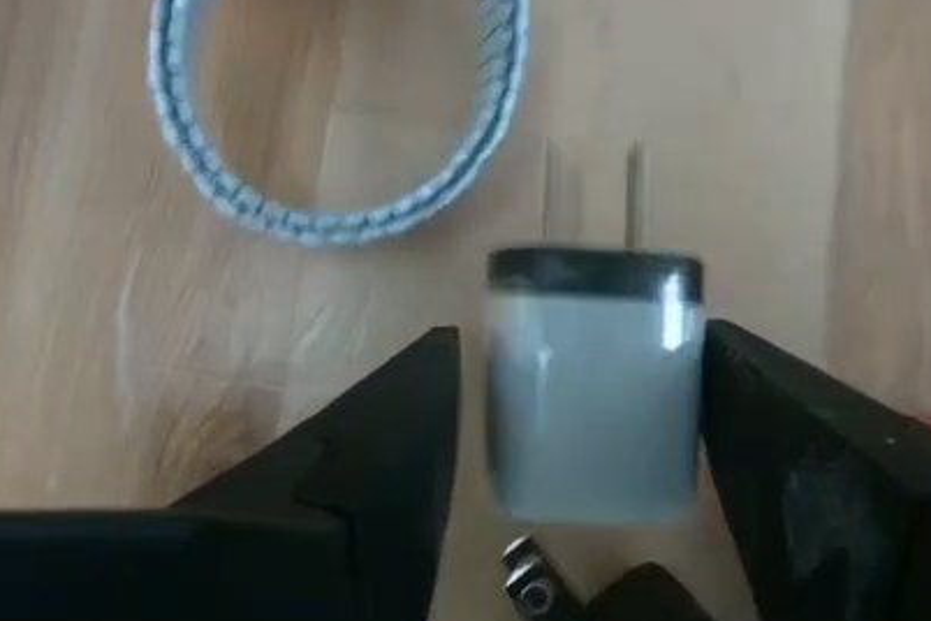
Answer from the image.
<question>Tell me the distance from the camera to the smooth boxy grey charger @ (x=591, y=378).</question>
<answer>roughly 9.4cm</answer>
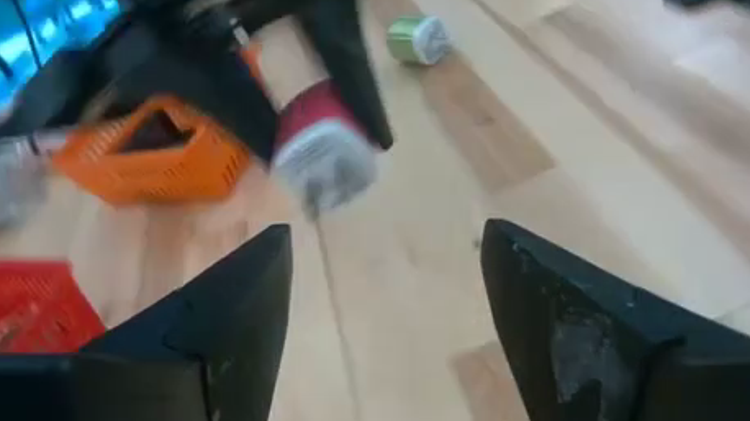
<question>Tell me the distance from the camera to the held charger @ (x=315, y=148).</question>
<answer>roughly 16.3cm</answer>
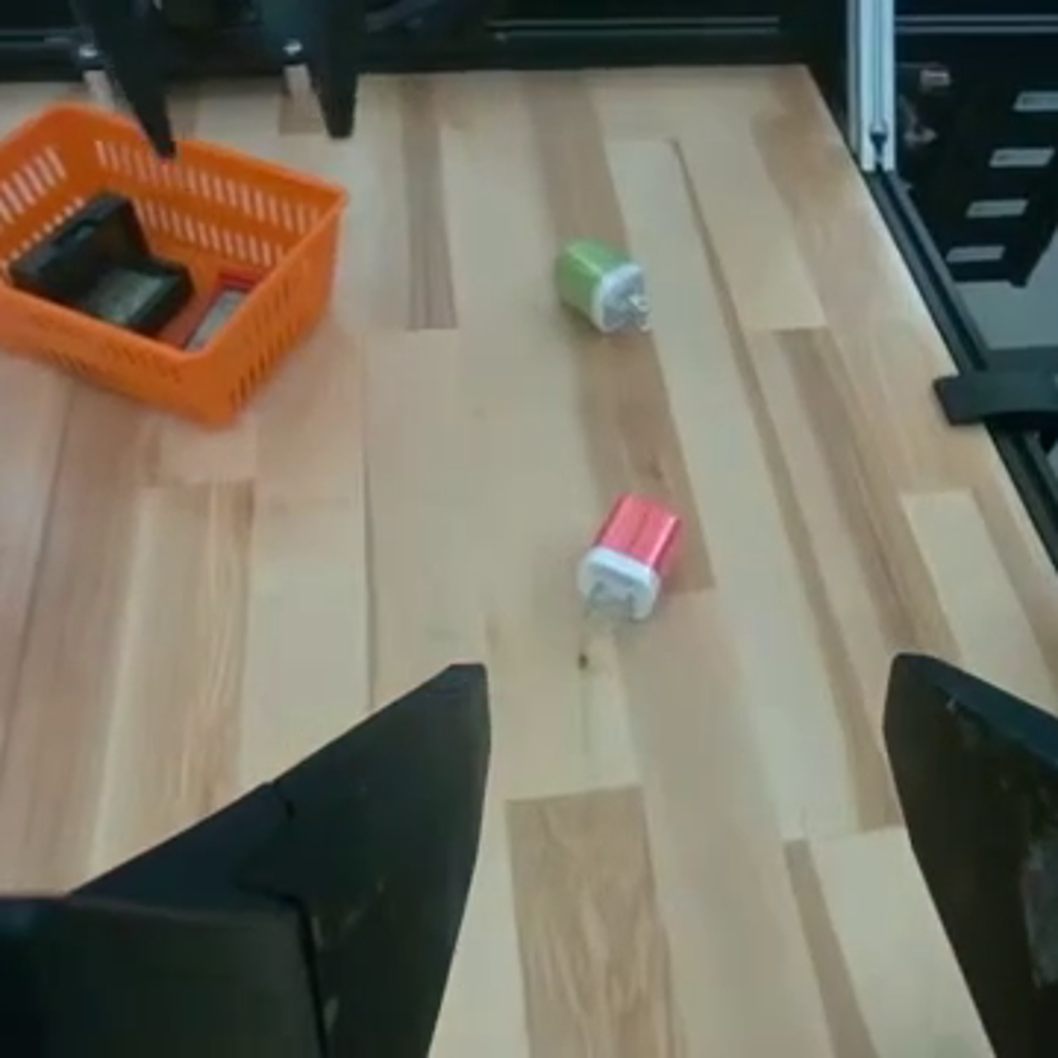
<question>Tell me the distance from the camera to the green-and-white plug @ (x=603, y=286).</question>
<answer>roughly 42.7cm</answer>
